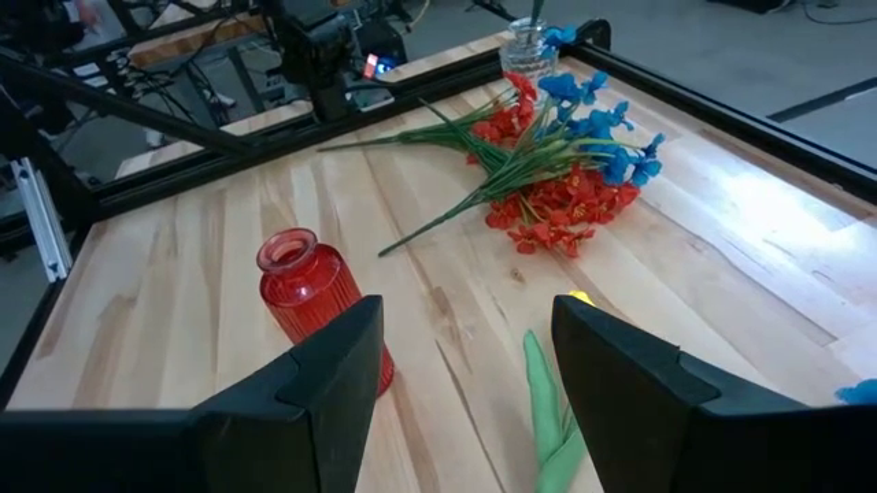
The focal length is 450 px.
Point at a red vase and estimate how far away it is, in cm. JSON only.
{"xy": [309, 289], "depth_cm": 24.6}
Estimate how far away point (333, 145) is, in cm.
62.1
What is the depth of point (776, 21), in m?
2.47
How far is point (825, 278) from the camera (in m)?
0.31
